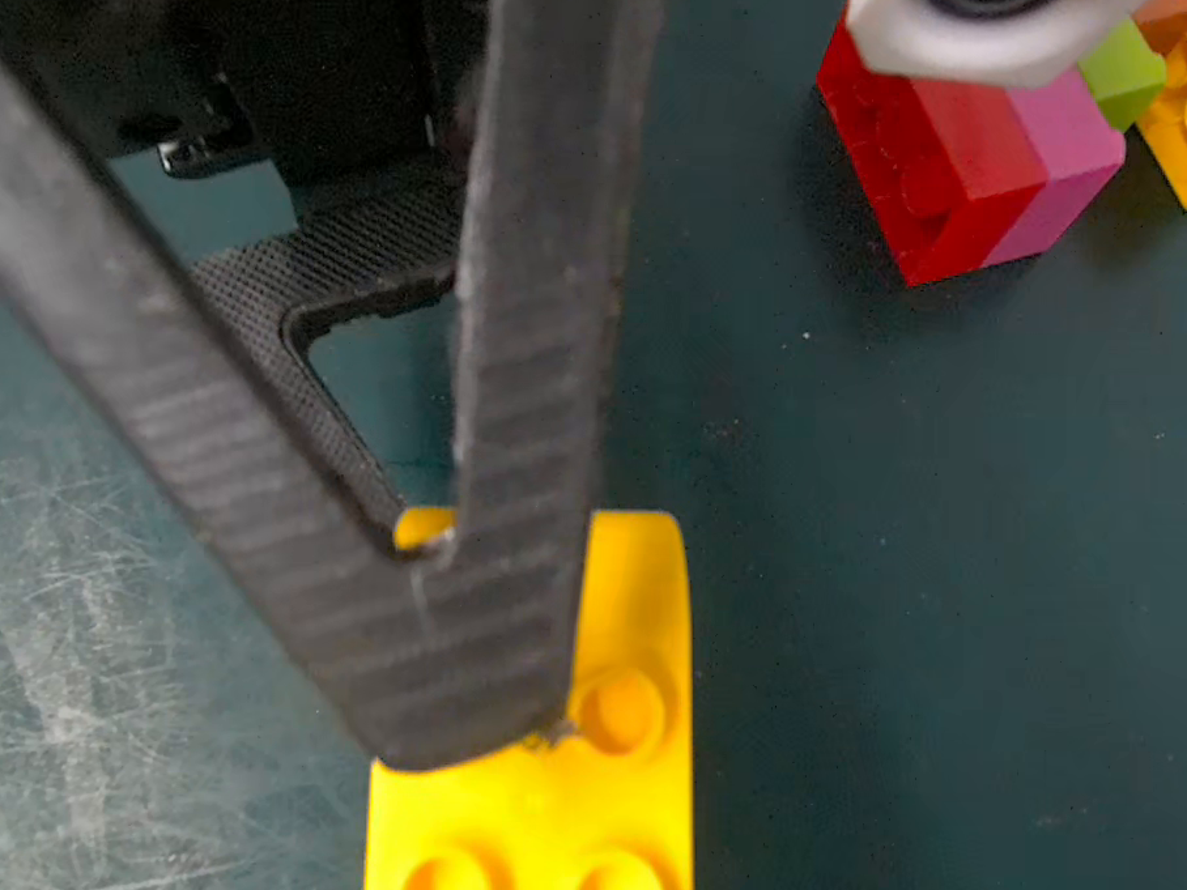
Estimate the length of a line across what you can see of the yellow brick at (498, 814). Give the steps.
Physical span ≈ 3.3 cm
Edge pixels: (369, 810), (691, 822)
Span in pixels = √((691 - 369)² + (822 - 810)²) = 322 px
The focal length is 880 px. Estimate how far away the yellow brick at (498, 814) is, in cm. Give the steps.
Depth = focal length · physical span / span in pixels = 880 · 3.3 / 322 = 9.0 cm
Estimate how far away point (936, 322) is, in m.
0.224
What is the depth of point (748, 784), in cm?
18.9
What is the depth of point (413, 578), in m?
0.069
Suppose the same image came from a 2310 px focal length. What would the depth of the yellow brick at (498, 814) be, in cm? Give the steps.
Depth = focal length · physical span / span in pixels = 2310 · 3.3 / 322 = 23.7 cm
